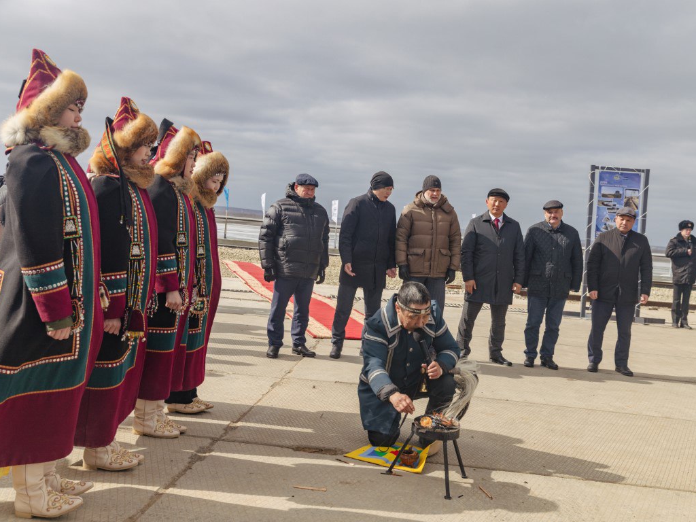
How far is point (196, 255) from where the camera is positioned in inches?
176

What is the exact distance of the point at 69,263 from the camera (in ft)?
9.64

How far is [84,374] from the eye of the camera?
3061 millimetres

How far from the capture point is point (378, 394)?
12.7ft

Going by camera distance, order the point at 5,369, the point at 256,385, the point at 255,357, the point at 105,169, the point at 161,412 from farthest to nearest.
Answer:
the point at 255,357 > the point at 256,385 > the point at 161,412 > the point at 105,169 > the point at 5,369

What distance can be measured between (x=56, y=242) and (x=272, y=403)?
2.81 meters

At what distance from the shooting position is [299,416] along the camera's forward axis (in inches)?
195

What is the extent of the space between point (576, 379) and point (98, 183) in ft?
17.8

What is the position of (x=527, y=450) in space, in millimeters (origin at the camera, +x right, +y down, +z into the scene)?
(1261, 1327, 4435)

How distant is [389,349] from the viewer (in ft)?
14.0

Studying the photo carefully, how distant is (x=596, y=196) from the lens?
38.7 ft

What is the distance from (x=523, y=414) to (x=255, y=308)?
6400 mm

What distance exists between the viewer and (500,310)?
7332mm

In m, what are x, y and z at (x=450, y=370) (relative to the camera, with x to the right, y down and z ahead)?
(0.68, 0.72, 4.22)

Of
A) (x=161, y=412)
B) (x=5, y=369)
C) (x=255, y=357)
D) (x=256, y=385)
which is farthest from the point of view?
(x=255, y=357)

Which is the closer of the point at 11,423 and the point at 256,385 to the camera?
the point at 11,423

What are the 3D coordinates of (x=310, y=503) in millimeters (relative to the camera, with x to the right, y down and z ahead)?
(-198, 1277, 3356)

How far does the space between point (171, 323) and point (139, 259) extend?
2.27ft

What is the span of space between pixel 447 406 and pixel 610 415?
2.08m

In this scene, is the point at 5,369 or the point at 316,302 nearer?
the point at 5,369

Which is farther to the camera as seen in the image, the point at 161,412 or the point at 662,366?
the point at 662,366

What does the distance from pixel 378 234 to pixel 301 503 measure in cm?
421

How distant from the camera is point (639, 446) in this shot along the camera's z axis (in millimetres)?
4626
